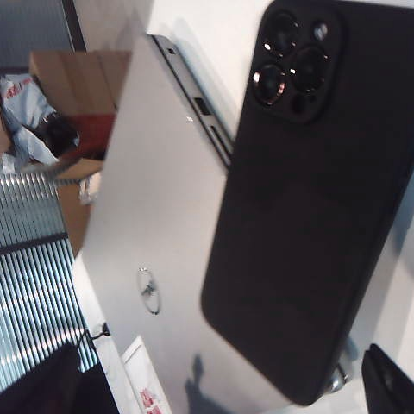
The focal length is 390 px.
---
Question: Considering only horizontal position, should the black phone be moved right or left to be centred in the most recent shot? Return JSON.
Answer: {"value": "left"}

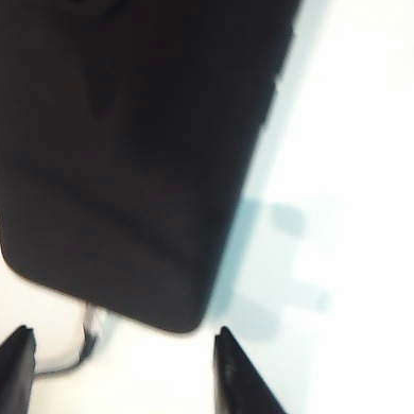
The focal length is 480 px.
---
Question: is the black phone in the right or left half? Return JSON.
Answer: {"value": "left"}

